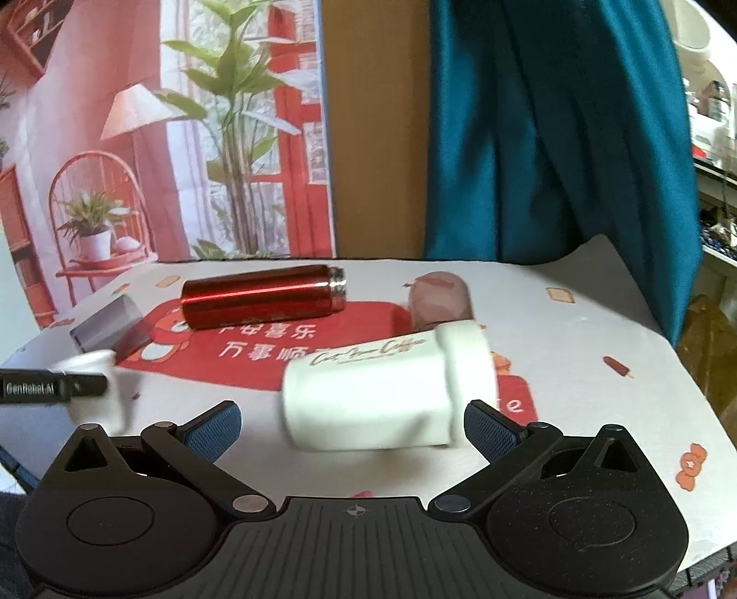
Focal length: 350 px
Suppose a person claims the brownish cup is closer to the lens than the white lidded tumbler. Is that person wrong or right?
wrong
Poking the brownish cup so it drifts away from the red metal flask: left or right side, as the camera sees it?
left
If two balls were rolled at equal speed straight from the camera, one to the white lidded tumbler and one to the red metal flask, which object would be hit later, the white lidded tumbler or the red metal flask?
the red metal flask
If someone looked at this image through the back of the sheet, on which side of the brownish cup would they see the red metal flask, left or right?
right
